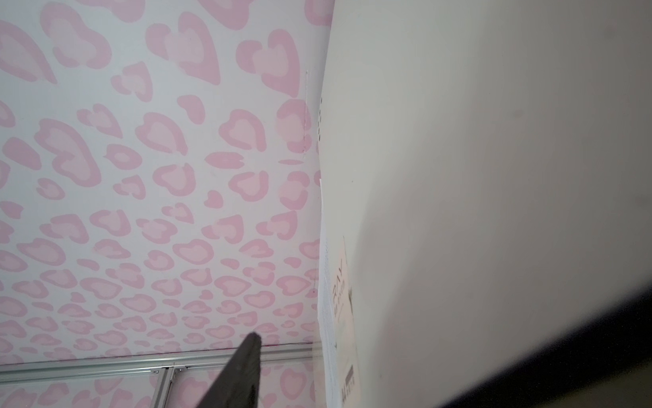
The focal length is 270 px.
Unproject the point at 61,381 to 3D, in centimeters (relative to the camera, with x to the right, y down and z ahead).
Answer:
(-69.2, 43.3, 70.0)

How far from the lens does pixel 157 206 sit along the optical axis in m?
0.434

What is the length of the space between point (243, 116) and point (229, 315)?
489 millimetres

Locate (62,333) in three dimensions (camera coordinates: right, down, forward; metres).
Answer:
(-0.633, 0.289, 0.638)

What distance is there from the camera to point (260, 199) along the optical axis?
17.37 inches

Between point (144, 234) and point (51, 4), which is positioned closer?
point (51, 4)

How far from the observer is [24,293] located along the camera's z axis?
54.0 cm

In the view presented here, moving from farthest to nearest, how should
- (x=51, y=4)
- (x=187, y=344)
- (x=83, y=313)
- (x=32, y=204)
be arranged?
(x=187, y=344)
(x=83, y=313)
(x=32, y=204)
(x=51, y=4)

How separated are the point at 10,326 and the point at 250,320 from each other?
1.756 ft

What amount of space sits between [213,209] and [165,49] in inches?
9.08

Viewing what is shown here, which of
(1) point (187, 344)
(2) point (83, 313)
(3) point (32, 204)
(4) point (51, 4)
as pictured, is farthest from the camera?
(1) point (187, 344)

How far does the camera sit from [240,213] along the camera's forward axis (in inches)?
17.95

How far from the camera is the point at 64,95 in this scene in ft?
1.035

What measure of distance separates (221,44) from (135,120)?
0.155m

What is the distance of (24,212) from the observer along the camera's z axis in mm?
418

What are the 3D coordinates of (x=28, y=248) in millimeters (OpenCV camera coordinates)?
(-529, 73, 467)

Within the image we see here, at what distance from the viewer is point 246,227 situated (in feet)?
1.570

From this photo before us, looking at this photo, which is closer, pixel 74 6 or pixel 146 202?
pixel 74 6

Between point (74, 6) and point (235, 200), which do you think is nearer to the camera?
point (74, 6)

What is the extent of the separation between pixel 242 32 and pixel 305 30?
0.070m

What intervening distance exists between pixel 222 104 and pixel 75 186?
10.64 inches

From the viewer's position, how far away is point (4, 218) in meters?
0.422

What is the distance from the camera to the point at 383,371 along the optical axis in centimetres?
10.0
